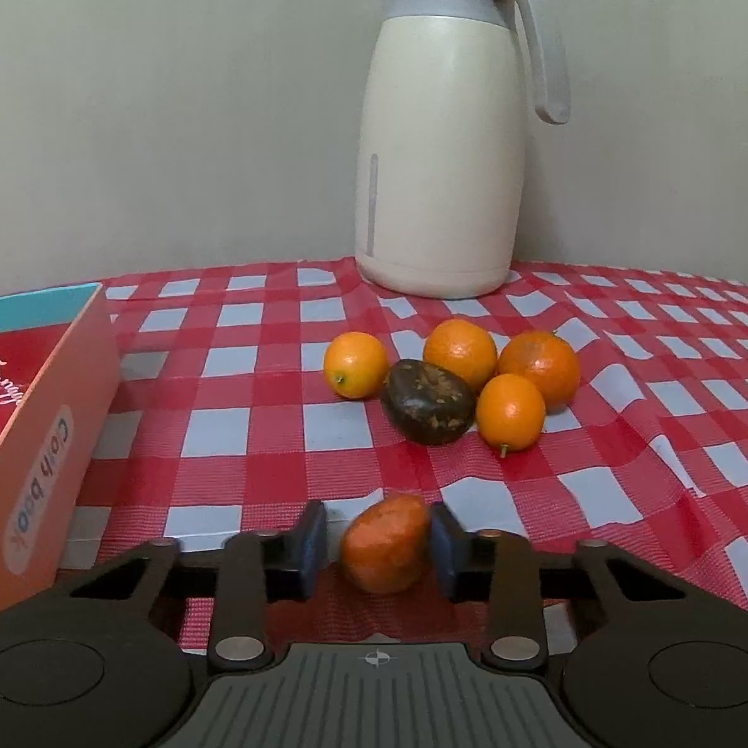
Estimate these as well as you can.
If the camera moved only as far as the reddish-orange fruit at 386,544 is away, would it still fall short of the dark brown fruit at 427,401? Yes
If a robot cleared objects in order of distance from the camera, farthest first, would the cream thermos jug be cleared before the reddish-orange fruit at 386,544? Yes
